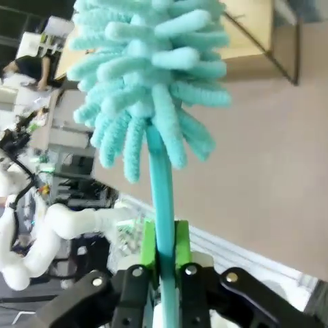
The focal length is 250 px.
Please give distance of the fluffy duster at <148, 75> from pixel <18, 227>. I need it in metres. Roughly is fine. 1.06 m or so.
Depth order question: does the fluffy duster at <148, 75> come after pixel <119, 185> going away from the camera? Nope
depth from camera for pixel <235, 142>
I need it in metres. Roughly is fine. 0.64 m, roughly.
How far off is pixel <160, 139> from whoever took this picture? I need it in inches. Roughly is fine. Pixel <160, 139> sits about 4 in away.
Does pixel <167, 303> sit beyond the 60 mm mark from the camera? Yep
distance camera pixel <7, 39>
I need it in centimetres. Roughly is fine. It's roughly 479 cm from the lens.
